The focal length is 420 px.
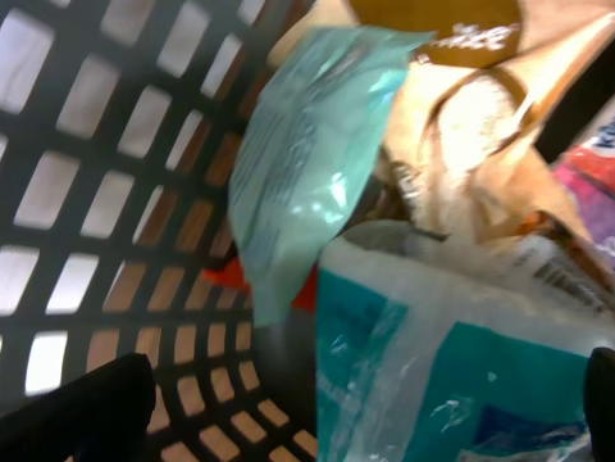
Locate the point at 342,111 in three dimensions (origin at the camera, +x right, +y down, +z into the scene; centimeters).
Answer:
(1.2, -3.9, 13.5)

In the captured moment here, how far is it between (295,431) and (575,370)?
0.185 m

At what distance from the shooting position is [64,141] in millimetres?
150

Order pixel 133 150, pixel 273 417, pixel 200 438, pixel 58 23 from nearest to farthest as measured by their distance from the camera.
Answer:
pixel 58 23, pixel 133 150, pixel 200 438, pixel 273 417

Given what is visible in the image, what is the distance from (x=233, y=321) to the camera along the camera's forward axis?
0.251 meters

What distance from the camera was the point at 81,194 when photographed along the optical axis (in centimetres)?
16.2

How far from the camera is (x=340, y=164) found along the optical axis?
0.136 metres

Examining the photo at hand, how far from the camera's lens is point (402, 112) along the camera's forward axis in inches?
6.68

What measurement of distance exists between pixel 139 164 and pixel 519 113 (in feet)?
0.501

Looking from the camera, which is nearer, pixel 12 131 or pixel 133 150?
pixel 12 131

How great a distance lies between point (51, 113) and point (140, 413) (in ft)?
0.337

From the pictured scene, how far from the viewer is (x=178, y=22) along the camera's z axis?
159mm

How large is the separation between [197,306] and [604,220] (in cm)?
19.7

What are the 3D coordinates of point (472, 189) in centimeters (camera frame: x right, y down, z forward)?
(6.7, -1.7, 16.3)

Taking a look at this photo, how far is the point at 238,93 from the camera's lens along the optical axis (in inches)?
7.60

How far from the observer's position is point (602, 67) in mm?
171

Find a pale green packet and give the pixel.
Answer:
(309,153)

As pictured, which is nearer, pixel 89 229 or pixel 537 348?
pixel 537 348
